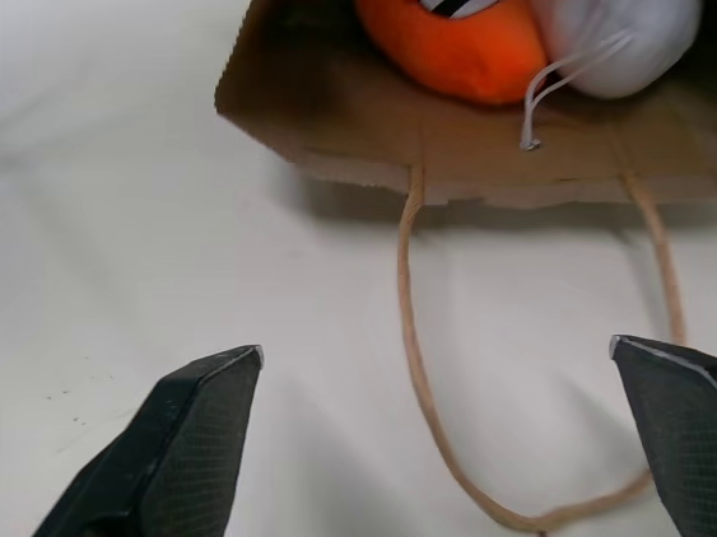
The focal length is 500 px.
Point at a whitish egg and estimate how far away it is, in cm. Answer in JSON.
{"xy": [620, 40], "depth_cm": 16.9}
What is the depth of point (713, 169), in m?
0.171
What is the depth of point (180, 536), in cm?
6.5
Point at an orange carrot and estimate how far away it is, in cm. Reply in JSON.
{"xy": [455, 45], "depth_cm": 18.3}
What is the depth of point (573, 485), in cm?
13.1
